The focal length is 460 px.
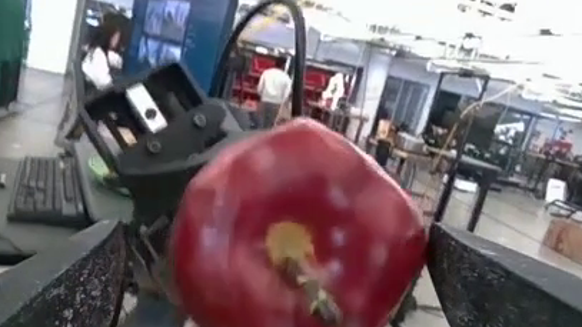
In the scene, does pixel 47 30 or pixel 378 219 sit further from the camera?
pixel 47 30

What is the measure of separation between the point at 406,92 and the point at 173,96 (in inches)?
218.78

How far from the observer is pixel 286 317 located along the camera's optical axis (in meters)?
0.099

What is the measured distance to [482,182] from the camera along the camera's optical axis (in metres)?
4.831

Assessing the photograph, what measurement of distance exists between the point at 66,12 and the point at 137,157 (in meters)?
5.409

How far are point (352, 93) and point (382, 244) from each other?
218.11 inches

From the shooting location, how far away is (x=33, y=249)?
0.890 meters

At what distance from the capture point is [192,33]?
1.054 m

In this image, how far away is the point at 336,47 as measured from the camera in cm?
541.6

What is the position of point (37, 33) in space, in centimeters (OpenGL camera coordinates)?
(-278.1, 143.4, -475.8)

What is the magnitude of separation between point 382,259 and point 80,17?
550.5cm

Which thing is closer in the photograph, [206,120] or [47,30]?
[206,120]

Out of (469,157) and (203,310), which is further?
(469,157)

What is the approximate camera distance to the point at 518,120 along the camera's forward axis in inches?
226.38

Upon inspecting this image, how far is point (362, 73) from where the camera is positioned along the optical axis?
18.050 ft

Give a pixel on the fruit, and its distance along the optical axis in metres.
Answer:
(293, 246), 0.102 metres

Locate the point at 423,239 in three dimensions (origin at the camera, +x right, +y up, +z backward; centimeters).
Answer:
(3.0, -1.7, -11.0)

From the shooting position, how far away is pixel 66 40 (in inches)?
189.63
